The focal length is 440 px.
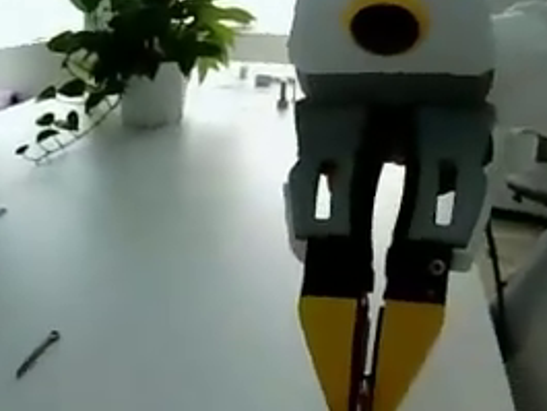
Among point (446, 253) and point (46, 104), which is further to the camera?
point (46, 104)

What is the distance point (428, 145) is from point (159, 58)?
675mm

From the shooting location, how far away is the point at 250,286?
367mm

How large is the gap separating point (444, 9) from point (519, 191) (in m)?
1.511

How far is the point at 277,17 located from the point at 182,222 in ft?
7.224

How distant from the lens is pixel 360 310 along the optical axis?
0.462 feet

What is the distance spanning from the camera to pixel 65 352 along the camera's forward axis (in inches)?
11.17

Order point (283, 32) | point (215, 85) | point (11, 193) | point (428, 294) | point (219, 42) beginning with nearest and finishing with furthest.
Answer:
1. point (428, 294)
2. point (11, 193)
3. point (219, 42)
4. point (215, 85)
5. point (283, 32)

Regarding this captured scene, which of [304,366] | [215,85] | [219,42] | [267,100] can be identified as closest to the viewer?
[304,366]

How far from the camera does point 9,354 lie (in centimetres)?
27.5

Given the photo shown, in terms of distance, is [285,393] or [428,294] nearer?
[428,294]

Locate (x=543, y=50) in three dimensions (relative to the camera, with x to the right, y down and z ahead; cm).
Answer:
(15.2, -9.5, 20.7)

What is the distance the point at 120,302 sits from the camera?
1.122 ft

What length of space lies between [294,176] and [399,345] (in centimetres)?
7.7

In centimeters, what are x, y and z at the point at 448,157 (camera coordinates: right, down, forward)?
(6.6, -1.9, 15.6)

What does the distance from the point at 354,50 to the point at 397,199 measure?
425mm

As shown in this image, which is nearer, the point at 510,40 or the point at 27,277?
the point at 510,40

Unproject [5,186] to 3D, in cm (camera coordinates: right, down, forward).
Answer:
(-41.0, -3.5, 57.0)

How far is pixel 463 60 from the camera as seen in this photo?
0.454ft

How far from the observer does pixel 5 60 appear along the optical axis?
10.000ft

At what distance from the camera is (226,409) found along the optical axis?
0.247 m

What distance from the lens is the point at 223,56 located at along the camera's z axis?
87.3 cm

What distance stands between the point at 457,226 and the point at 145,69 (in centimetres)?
71.1
